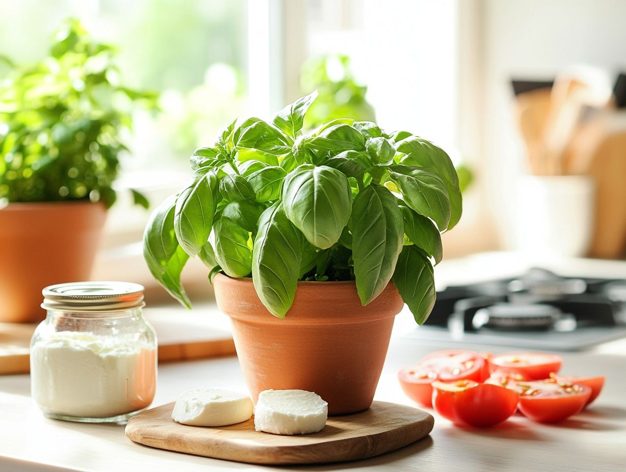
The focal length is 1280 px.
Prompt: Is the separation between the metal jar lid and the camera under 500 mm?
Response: nope

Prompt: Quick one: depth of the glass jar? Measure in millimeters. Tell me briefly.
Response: Looks like 911 mm.

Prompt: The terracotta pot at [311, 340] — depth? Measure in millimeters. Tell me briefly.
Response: Close to 884 mm.

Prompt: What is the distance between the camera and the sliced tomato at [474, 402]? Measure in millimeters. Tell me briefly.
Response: Depth: 910 mm.

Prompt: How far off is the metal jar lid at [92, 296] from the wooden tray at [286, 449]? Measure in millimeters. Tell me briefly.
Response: approx 197 mm

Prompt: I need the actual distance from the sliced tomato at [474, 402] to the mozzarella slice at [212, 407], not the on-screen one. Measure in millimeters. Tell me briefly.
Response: That's roughly 187 mm.

